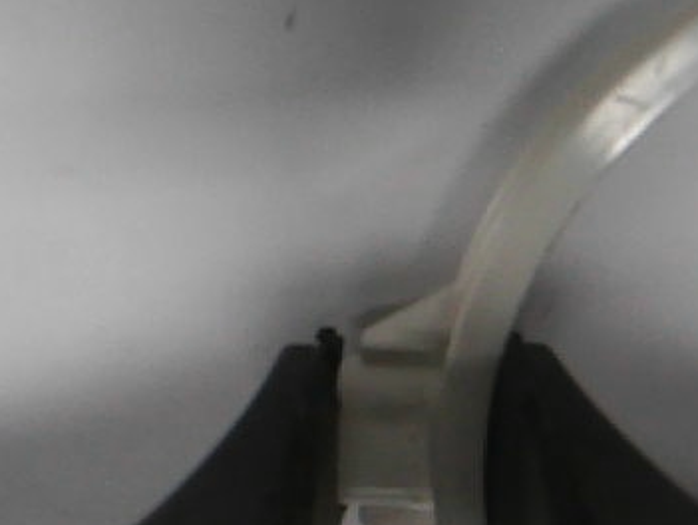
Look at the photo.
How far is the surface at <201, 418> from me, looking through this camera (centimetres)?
13.6
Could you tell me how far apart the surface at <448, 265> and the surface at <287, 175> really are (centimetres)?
2.5
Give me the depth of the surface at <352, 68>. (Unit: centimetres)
12.6
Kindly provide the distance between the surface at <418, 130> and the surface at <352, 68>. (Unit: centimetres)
1.2
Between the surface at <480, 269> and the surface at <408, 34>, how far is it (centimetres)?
3.3
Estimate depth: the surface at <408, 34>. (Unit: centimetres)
12.6
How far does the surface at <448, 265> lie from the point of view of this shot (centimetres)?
13.3
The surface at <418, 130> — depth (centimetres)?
12.9
